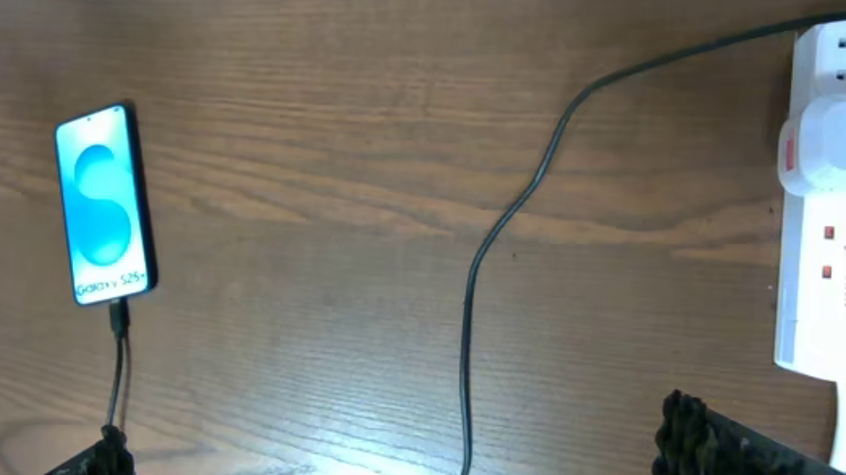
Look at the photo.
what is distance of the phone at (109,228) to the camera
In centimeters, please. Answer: The phone at (109,228) sits about 42.4 cm away.
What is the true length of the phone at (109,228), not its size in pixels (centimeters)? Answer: I make the phone at (109,228) about 15.7 cm.
